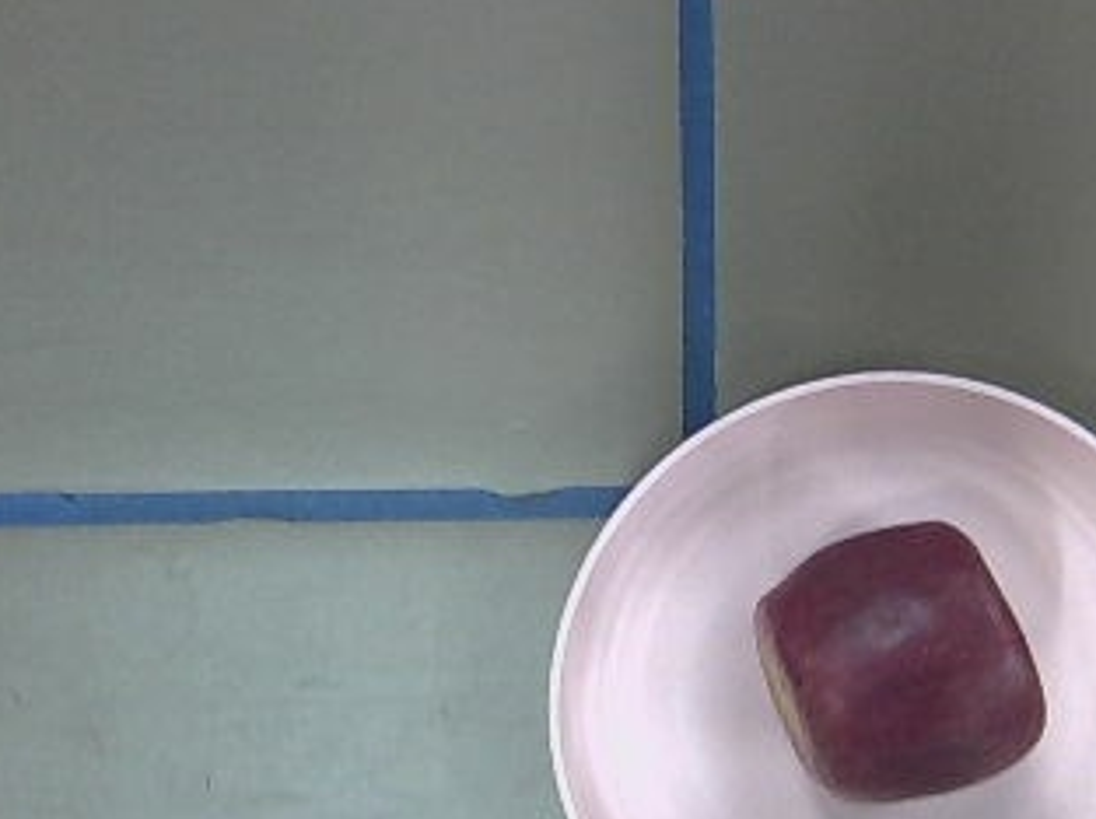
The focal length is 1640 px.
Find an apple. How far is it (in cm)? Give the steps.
Location: (901, 670)
Opposite edges: (856, 538), (941, 794)
Span in pixels = √((941 − 856)² + (794 − 538)²) = 270 px
True span ≈ 7.1 cm
Distance = focal length × true span ÷ span in pixels = 1640 × 7.1 ÷ 270 = 43.1 cm
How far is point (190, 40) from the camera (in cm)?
47.0
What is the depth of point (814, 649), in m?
0.42
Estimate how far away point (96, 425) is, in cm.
48.4
